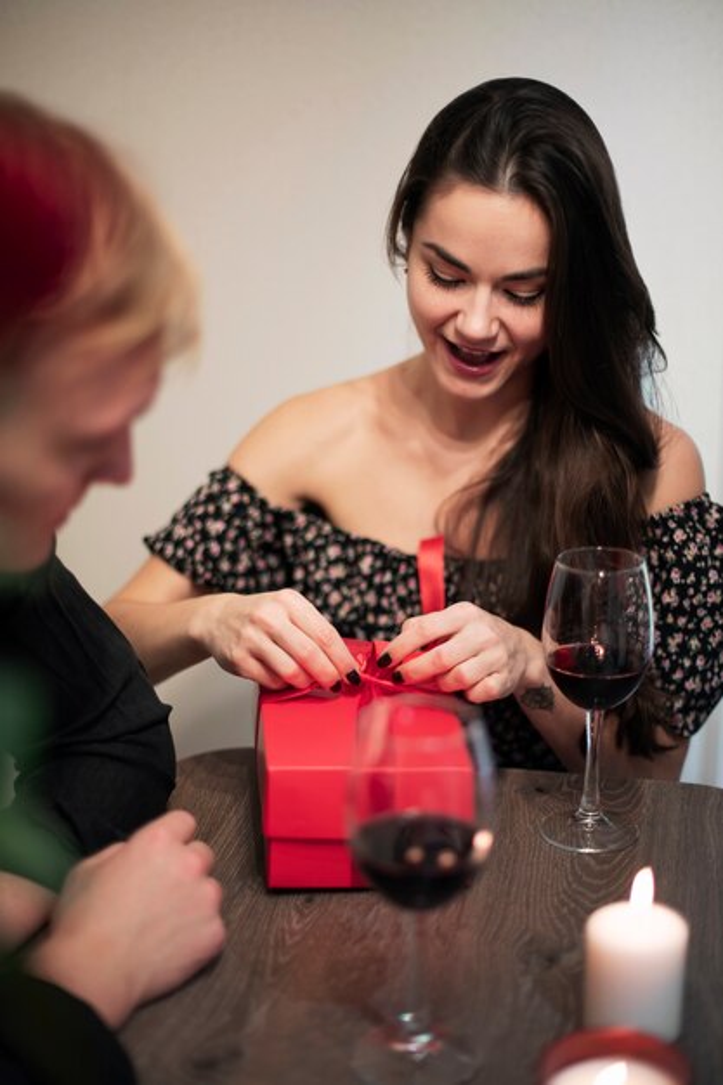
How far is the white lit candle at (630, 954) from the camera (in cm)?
98.5
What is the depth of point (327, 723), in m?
1.201
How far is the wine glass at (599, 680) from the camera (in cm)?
129.0
